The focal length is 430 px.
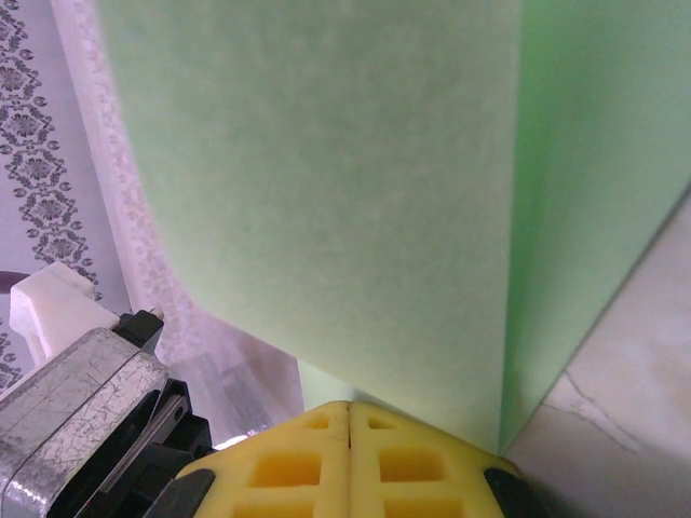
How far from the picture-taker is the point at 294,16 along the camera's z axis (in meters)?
0.057

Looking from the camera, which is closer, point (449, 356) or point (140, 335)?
point (449, 356)

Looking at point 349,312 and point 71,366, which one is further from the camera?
point 71,366

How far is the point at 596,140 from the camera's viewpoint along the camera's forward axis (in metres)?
0.043

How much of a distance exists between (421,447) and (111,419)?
0.074 metres

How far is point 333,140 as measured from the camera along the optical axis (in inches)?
2.44

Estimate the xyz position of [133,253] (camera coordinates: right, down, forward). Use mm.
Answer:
(-227, -11, 451)

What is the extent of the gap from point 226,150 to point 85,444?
0.238ft

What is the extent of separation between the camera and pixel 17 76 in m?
0.563

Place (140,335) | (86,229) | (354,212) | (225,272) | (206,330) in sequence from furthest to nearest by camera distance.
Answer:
(86,229) > (206,330) > (140,335) > (225,272) > (354,212)

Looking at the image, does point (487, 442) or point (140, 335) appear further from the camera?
point (140, 335)

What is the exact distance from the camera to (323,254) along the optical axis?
7.3cm

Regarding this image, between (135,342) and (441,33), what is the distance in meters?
0.113

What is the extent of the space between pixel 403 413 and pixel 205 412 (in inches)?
10.24

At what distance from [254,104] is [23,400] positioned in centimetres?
8.4

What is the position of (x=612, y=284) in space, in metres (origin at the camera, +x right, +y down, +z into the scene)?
(0.029, 0.002, 0.045)

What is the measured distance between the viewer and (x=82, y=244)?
2.127 feet

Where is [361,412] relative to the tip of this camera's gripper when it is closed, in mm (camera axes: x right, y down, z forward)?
(2, -6, -10)

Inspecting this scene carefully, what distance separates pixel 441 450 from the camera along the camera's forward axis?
6.9 cm

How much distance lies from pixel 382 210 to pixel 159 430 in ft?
0.503

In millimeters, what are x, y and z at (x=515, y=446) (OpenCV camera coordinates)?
(26, 28, 63)

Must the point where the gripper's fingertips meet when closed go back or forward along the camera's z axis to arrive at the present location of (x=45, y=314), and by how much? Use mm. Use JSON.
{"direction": "forward", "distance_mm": 23}

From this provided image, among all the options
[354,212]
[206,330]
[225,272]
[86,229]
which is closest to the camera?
[354,212]

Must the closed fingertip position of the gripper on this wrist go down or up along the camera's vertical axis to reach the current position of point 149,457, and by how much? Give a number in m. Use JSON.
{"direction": "down", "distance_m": 0.035}

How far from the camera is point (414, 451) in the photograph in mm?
71

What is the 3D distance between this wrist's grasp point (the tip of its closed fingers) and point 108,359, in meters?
0.064

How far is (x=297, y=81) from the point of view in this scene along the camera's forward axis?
2.40 inches
